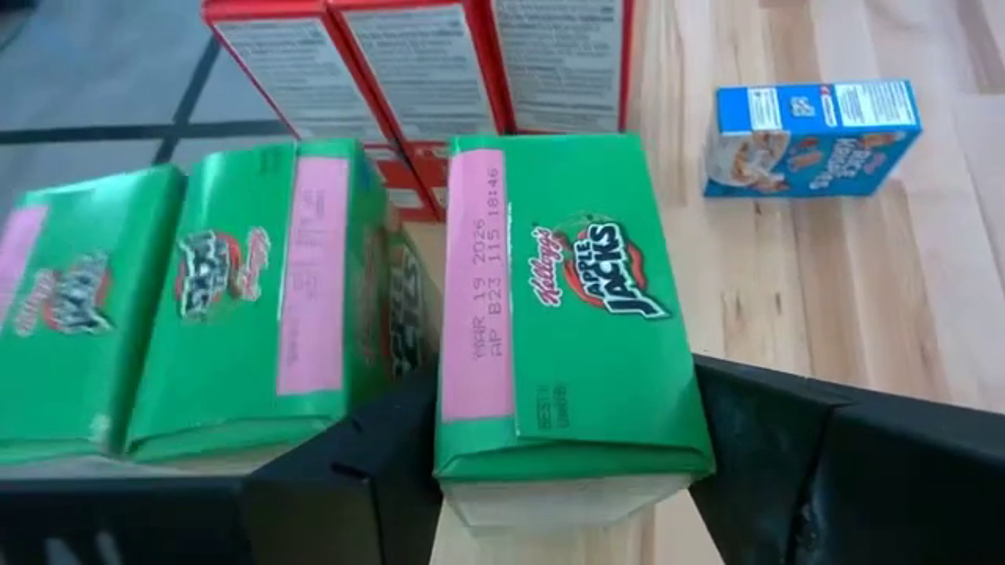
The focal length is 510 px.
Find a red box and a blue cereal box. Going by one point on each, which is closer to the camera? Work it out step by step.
Red box: at (277, 33), depth: about 15.9 cm
Blue cereal box: at (807, 140), depth: about 33.3 cm
Comparison: 15.9 < 33.3
Closer: red box
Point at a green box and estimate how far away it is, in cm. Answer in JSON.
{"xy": [85, 242], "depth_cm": 11.1}
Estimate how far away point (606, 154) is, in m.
0.106
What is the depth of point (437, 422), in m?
0.080
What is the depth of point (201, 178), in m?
0.115
